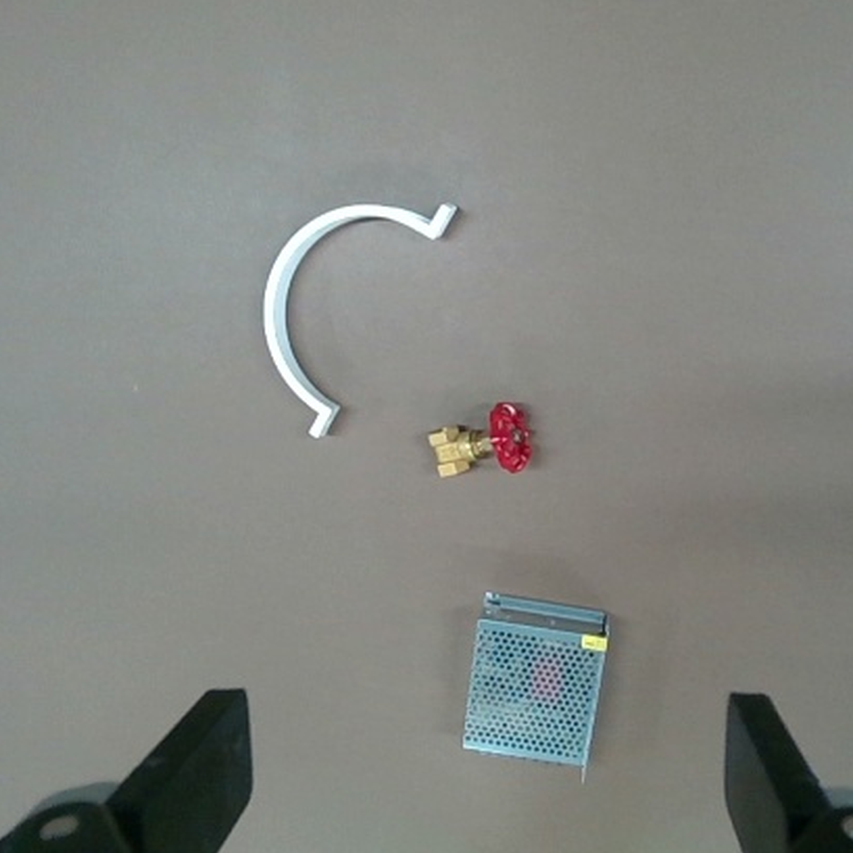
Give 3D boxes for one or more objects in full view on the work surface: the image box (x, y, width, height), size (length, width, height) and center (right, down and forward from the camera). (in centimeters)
1. brass valve: [428, 403, 104, 75]; [7.3, 4.8, 4.6]; [4.0, 1.0, 60.2] cm
2. white curved plastic part: [263, 204, 194, 234]; [19.4, 9.5, 2.5]; [-6.6, -9.8, 61.6] cm
3. metal power supply: [463, 592, 146, 182]; [12.2, 9.9, 3.8]; [8.5, 19.9, 63.0] cm

